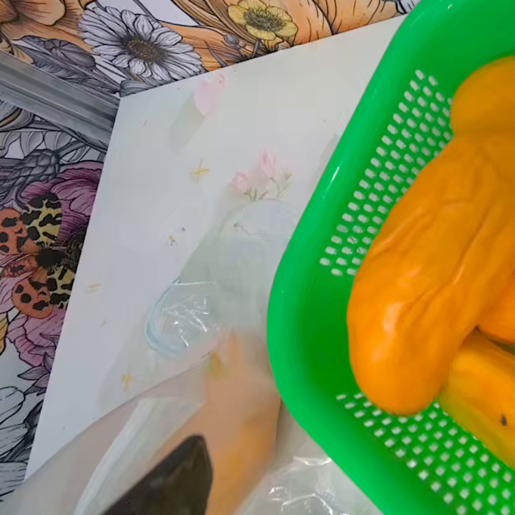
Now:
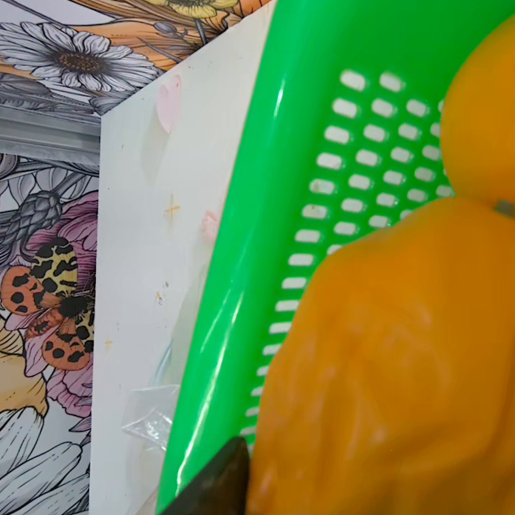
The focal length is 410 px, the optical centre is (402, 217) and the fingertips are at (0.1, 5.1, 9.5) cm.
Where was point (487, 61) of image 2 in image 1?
[477, 78]
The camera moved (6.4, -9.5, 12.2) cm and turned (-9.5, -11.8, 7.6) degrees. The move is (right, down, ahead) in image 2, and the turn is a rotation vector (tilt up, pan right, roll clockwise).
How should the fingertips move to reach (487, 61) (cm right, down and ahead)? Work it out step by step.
In image 1: (477, 78)
Lens distortion: small, but non-square pixels can throw off triangulation
Depth by eye ~ 10.5 cm
Right of the camera ~ 2.2 cm
Down from the camera ~ -3.7 cm
Offset = (right, down, depth) - fingertips = (2.2, -3.7, 10.5) - (0.1, 5.1, 9.5) = (2.1, -8.8, 1.0) cm
Is that point where the fingertips would close? no
